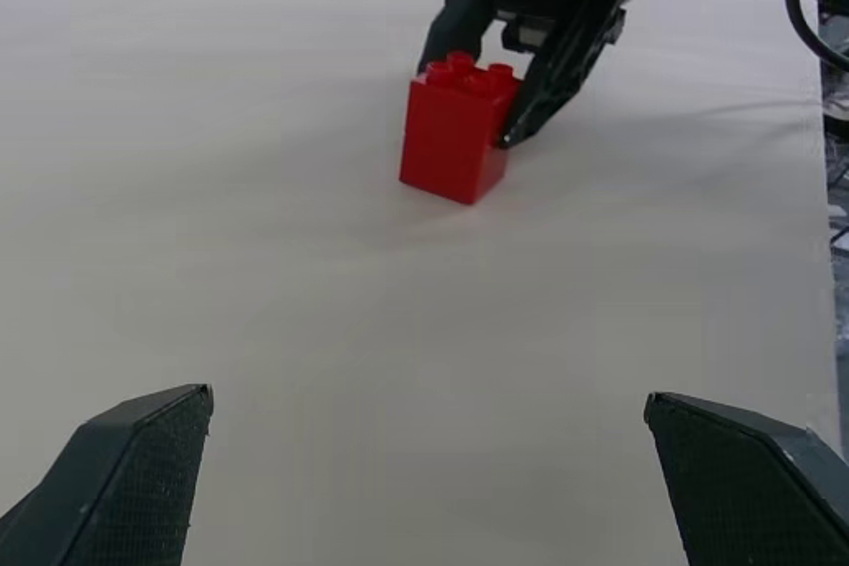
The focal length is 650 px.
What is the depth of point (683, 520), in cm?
9.2
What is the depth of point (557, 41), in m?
0.250
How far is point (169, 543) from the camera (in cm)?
8.3
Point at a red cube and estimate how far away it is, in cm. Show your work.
Location: (463, 125)
Edges: (443, 197), (470, 56)
Apparent span = √((470 − 443)² + (197 − 56)²) = 144 px
Physical span ≈ 5.3 cm
Depth = focal length × physical span / apparent span = 650 × 5.3 / 144 = 23.9 cm
